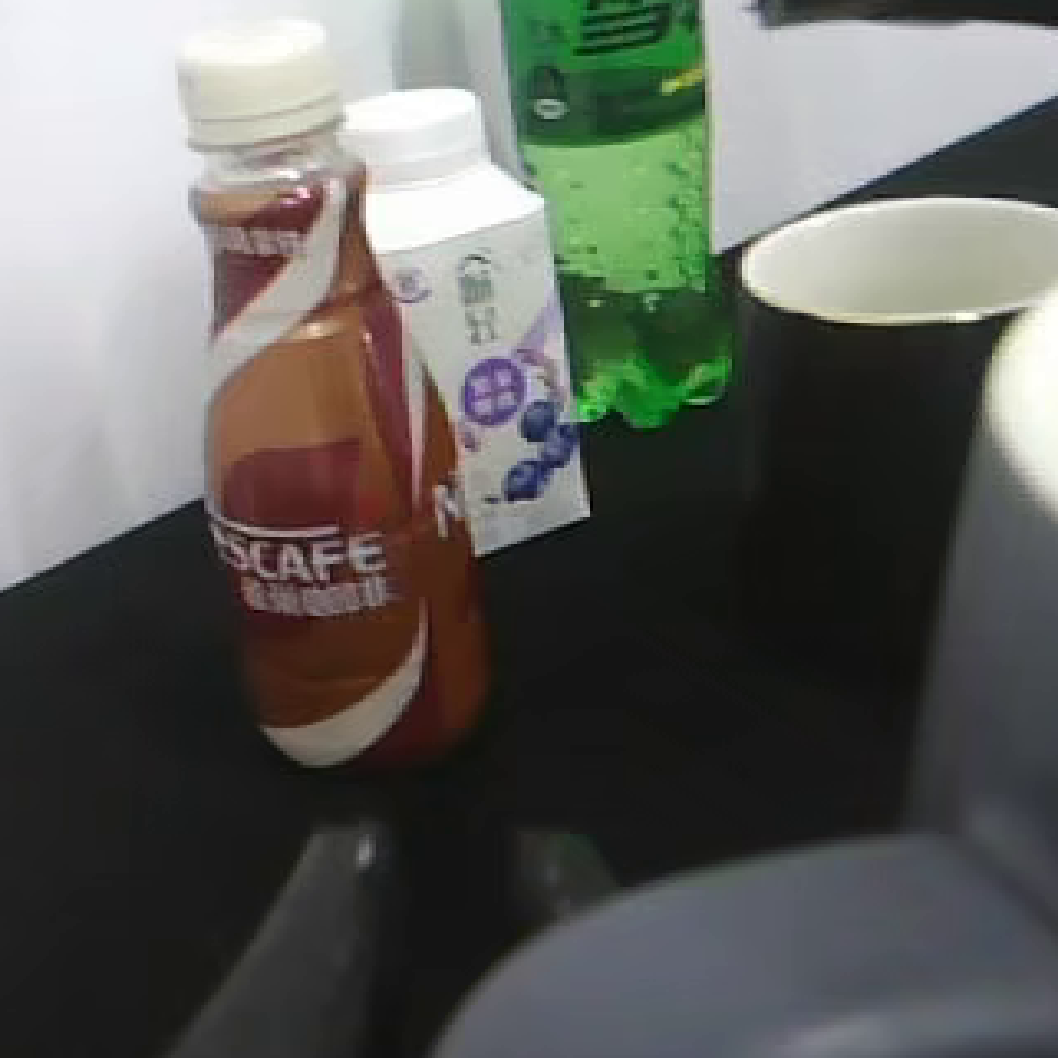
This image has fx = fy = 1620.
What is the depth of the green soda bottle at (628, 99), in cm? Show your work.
Actual size: about 5.4 cm
Endpoints: (515, 109), (702, 93)
Size in pixels = sqrt((702 - 515)^2 + (109 - 93)^2) = 188 px
Depth = focal length * actual size / size in pixels = 1620 * 5.4 / 188 = 46.5 cm
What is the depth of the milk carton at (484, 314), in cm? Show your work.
Actual size: about 12.3 cm
Endpoints: (420, 90), (546, 530)
Size in pixels = sqrt((546 - 420)^2 + (530 - 90)^2) = 458 px
Depth = focal length * actual size / size in pixels = 1620 * 12.3 / 458 = 43.5 cm
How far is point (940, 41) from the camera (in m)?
0.694
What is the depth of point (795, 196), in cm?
66.4
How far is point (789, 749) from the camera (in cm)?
35.0
